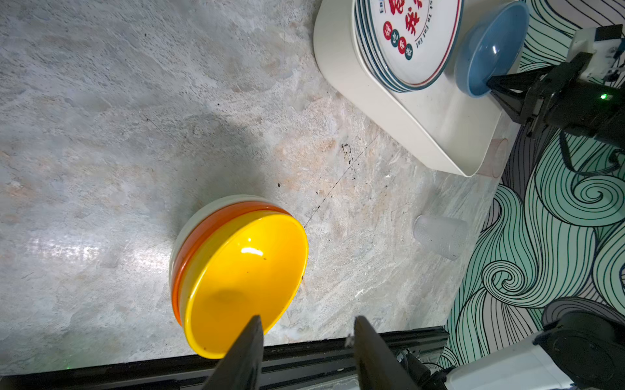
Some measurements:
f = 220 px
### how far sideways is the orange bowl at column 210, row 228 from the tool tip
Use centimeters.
About 6.3 centimeters left, I think.

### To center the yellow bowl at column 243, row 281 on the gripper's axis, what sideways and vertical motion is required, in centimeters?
Go 5.8 centimeters left and 7.0 centimeters down.

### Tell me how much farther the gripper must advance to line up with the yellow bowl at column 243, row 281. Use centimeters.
I'd say 9.3 centimeters.

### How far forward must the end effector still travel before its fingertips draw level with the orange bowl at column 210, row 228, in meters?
The orange bowl at column 210, row 228: 0.063 meters.

